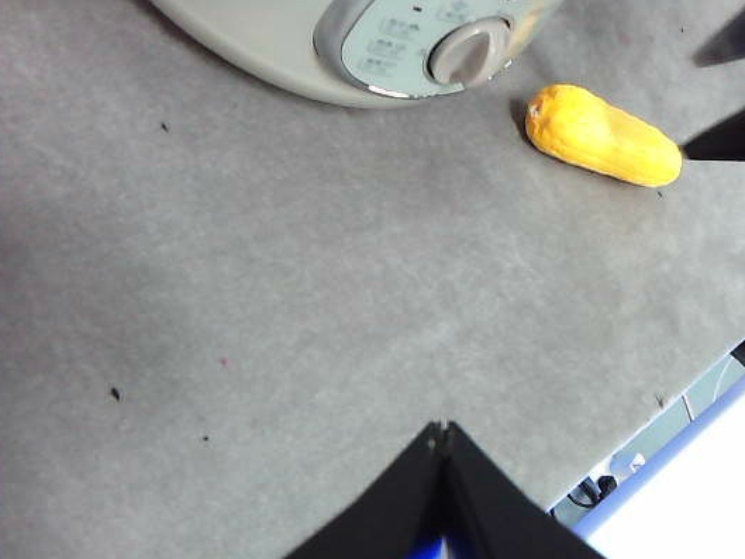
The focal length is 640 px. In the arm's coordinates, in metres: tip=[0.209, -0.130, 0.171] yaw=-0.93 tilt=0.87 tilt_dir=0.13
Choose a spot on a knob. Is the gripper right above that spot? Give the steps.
Knob: pixel (469, 54)
Where the gripper would land: (242, 505)
Gap right in the image ≈ 0.054 m
Gap up in the image ≈ 0.182 m
Image right, in the arm's axes = (cos(yaw), sin(yaw)) = (cos(-0.93), sin(-0.93)) = (0.598, -0.802)
Image up, in the arm's axes = (-sin(yaw), cos(yaw)) = (0.802, 0.598)
Move = gap right × image right + gap up × image up = 0.054 × (0.598, -0.802) + 0.182 × (0.802, 0.598) = (0.178, 0.066) m
Target = tip + move = (0.209, -0.130) + (0.178, 0.066) = (0.387, -0.064) m
Distance to move = √(0.178² + 0.066²) = 0.190 m
Lined up (within 0.02 m)? 0.190 ≥ 0.02, so no
